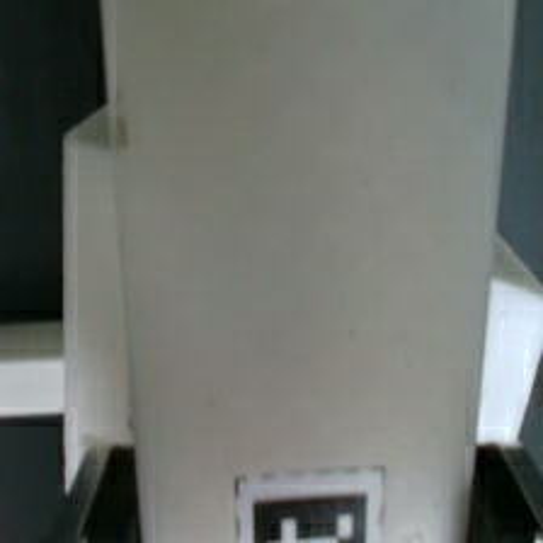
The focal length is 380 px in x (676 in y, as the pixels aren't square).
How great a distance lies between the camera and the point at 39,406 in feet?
0.785

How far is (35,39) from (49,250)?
2.79 inches

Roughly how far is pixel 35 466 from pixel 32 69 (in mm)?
155

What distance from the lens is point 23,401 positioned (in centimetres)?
23.9

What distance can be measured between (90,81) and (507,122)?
238mm

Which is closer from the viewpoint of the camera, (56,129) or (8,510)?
(56,129)

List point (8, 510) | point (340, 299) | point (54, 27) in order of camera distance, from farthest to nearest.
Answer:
point (8, 510)
point (54, 27)
point (340, 299)

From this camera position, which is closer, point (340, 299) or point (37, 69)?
point (340, 299)

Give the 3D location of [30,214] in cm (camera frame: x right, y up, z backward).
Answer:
(-15.1, 1.8, -23.6)

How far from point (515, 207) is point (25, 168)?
0.962ft

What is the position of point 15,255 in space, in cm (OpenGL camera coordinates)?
(-16.3, 0.4, -24.2)

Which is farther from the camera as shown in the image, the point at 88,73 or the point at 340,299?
the point at 88,73

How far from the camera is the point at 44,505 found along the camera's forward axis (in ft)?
0.910

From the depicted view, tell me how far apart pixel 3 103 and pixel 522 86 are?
0.296m

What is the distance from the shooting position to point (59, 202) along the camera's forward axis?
0.234 metres

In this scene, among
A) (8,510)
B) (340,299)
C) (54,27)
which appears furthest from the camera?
(8,510)

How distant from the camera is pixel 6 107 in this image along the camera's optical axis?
0.224 metres

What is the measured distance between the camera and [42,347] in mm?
238

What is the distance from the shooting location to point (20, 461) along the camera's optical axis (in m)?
0.271

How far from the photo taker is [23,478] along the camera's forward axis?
0.899 feet

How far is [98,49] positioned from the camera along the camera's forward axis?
0.711 ft

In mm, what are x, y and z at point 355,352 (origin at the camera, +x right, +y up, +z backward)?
(15, -9, -73)

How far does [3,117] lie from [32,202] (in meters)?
0.031
